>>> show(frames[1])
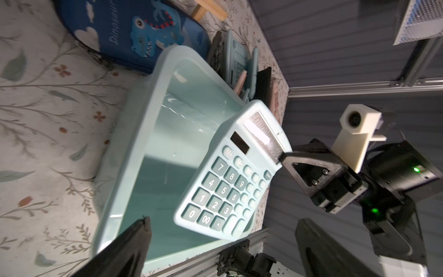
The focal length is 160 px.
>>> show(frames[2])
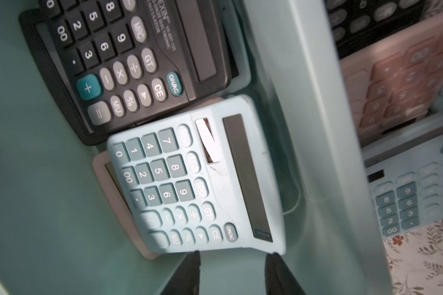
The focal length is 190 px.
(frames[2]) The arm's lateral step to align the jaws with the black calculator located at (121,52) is 9.1 centimetres left.
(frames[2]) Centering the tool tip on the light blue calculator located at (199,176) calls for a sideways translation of 3.1 centimetres left.
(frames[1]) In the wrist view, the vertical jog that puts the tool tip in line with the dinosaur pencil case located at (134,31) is 11.5 centimetres up.
